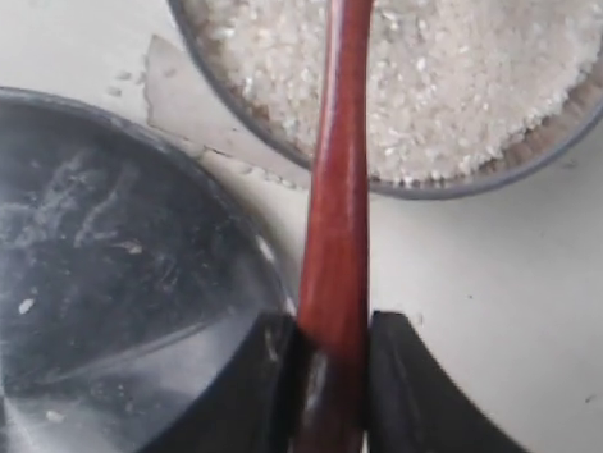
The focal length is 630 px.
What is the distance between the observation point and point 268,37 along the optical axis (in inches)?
6.34

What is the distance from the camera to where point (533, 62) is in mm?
175

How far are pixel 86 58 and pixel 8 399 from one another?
11.6 centimetres

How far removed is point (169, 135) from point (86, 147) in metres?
0.027

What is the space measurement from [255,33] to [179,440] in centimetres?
11.2

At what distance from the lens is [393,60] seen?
0.560ft

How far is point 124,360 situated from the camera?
0.223m

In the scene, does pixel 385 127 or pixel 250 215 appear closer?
pixel 385 127

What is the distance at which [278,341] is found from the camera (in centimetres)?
10.3

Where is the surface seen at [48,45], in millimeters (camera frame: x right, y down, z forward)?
(-82, -59, 209)

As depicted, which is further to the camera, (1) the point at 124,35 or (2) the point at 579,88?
(1) the point at 124,35

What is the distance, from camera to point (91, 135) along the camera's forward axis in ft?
0.675

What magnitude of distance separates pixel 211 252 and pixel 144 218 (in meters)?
0.025

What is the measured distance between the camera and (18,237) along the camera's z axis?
21.5cm

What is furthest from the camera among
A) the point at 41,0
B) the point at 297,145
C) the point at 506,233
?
the point at 506,233

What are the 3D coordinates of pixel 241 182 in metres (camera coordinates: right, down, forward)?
(-0.021, -0.016, 0.221)

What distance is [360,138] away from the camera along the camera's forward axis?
10.6cm

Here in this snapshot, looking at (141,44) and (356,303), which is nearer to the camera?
(356,303)

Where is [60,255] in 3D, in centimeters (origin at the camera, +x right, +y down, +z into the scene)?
(-8.0, 0.9, 21.7)

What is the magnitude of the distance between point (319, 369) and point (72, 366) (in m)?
0.143

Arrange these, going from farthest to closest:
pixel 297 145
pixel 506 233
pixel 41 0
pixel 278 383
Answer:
pixel 506 233 > pixel 41 0 > pixel 297 145 > pixel 278 383

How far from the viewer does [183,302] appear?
0.222 m

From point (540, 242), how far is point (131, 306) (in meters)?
0.152
